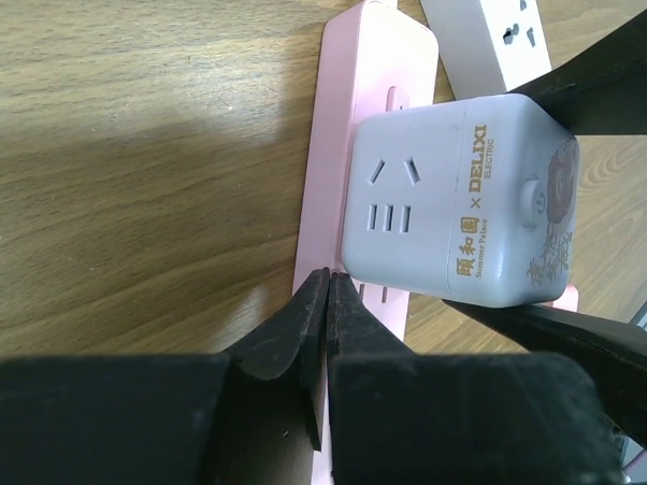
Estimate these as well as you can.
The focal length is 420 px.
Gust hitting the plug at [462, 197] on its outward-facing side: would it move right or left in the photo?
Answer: left
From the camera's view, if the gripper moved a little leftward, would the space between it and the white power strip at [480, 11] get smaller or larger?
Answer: larger
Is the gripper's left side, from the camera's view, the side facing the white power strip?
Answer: no
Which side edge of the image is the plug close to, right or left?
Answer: right
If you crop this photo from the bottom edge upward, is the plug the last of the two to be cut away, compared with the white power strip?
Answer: no
